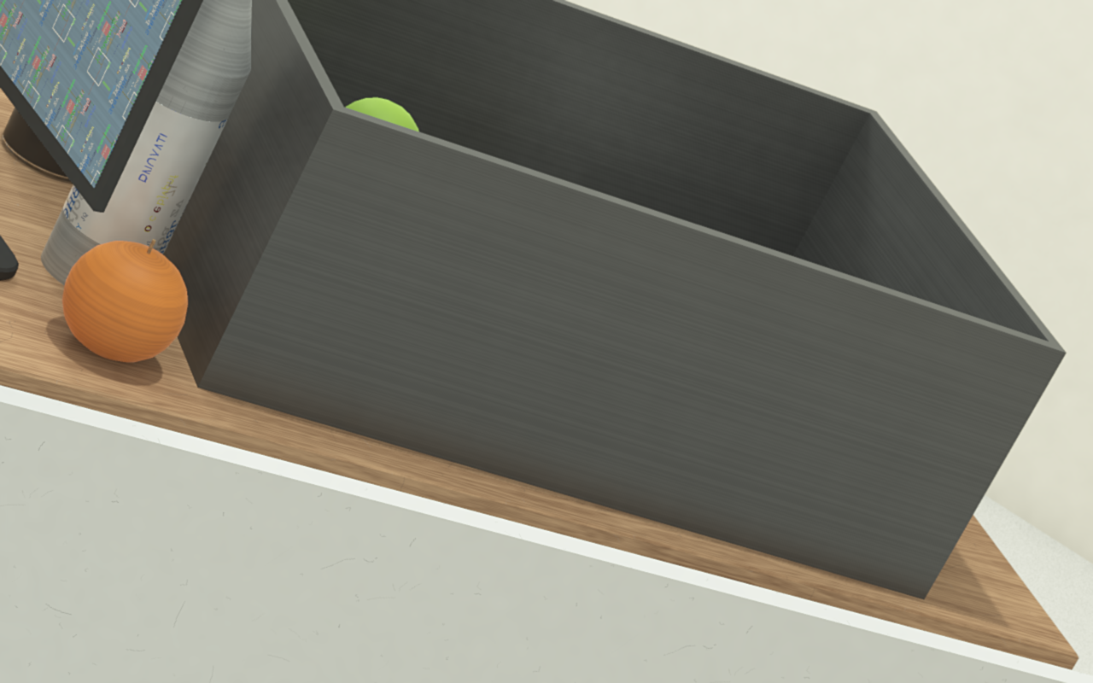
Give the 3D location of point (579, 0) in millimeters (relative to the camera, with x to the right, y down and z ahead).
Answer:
(51, -527, 6084)

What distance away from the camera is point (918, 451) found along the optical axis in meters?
2.85

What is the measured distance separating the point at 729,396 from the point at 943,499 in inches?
8.01

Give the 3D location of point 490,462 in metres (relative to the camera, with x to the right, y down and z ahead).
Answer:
(-0.039, 0.084, 2.752)

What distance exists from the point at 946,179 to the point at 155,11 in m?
3.57

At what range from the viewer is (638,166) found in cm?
312.7

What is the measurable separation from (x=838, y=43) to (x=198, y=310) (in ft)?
10.94

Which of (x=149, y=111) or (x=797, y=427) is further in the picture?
(x=797, y=427)

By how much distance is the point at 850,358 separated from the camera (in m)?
2.79

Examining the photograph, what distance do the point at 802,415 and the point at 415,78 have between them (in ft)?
1.46

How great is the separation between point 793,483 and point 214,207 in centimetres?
46.5

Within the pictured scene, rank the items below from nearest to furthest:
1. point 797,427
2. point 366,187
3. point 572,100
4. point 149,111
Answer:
1. point 149,111
2. point 366,187
3. point 797,427
4. point 572,100

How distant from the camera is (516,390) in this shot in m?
2.73

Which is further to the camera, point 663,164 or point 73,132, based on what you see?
point 663,164

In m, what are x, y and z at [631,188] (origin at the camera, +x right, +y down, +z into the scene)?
(0.068, -0.122, 3.135)

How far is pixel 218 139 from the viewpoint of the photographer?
9.020ft

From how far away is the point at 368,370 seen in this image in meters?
2.69

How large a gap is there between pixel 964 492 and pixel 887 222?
0.30 metres

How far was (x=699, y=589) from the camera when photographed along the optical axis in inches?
95.72

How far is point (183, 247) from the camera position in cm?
275.2

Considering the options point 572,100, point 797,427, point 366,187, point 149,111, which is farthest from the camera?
point 572,100

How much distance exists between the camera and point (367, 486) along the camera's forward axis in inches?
91.90
